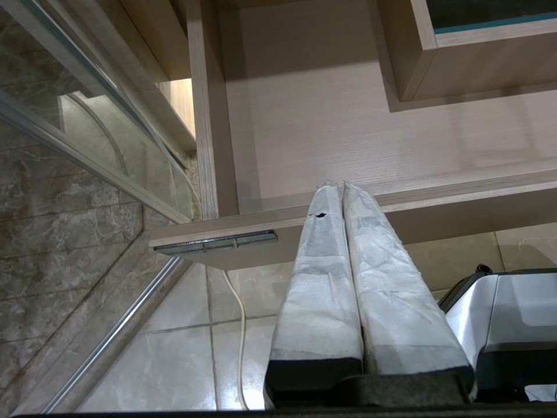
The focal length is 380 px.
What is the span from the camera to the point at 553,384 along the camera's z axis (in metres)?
0.43

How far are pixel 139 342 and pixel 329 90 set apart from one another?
1.737ft

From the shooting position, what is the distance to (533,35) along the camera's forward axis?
1.318ft

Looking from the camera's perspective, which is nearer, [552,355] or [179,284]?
[552,355]

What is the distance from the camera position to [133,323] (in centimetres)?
65.2

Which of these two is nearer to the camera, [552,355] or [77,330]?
[552,355]

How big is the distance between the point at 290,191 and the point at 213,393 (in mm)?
397

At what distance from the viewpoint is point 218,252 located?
342 mm

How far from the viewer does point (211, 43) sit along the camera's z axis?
46.4 centimetres

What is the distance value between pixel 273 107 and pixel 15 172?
1.827 ft

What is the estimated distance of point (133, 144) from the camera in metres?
0.50

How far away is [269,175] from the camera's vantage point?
494 millimetres

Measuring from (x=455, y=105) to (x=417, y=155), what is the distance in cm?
9.2

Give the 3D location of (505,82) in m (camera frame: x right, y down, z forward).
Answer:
(0.304, -0.171, 0.484)

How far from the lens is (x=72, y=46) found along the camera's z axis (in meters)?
0.37

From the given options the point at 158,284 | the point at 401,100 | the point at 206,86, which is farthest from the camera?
the point at 158,284

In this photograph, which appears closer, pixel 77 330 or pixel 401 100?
pixel 401 100

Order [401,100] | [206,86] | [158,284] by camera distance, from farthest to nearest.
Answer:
1. [158,284]
2. [401,100]
3. [206,86]

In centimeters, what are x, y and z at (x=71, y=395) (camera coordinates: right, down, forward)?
(-32.8, 29.6, 61.4)

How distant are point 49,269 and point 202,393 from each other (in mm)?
351

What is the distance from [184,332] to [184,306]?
0.04 meters

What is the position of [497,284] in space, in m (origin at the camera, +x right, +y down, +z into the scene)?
(0.273, 0.094, 0.449)

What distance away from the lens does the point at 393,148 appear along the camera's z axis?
0.49m
